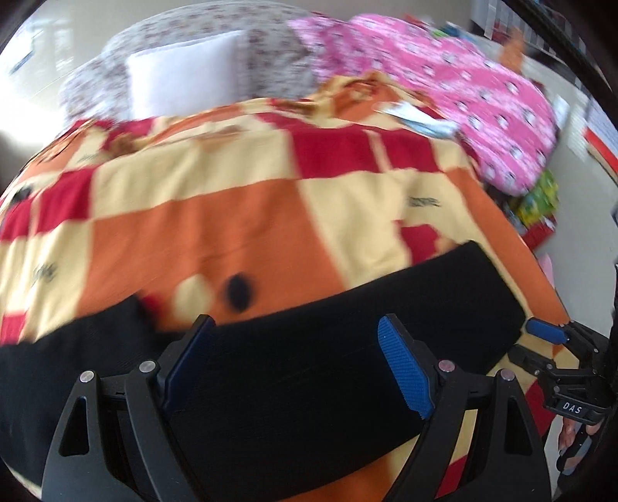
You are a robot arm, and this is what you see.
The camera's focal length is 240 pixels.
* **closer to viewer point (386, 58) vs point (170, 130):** Point (170, 130)
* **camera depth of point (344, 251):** 210 millimetres
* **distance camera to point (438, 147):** 321 millimetres
